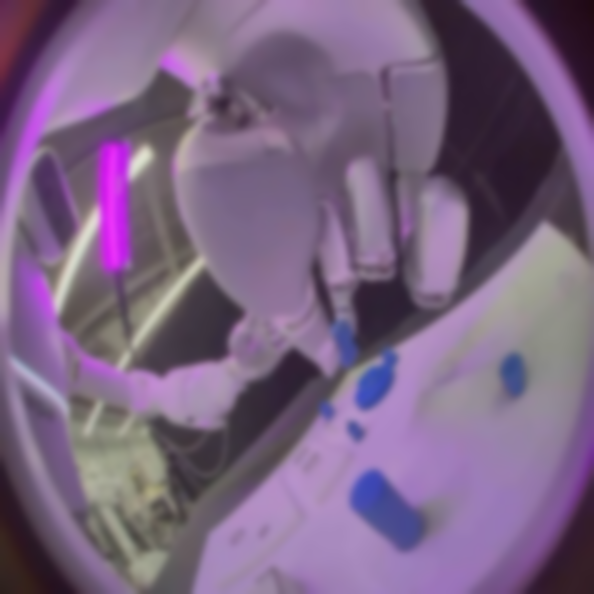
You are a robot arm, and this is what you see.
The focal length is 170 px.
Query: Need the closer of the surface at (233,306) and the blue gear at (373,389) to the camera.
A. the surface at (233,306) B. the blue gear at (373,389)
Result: B
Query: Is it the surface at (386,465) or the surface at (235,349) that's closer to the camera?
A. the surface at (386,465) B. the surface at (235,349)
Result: A
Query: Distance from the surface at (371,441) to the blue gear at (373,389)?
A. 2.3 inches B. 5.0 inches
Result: A
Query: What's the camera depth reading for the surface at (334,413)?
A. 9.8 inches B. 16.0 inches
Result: A
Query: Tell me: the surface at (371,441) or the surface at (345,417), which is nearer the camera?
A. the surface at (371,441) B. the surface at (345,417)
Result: A
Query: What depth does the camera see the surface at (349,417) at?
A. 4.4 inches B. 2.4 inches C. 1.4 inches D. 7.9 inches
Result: D
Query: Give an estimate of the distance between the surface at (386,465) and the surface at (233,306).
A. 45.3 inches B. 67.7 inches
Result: A
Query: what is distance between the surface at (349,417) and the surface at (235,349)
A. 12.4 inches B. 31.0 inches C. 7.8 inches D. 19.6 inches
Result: C
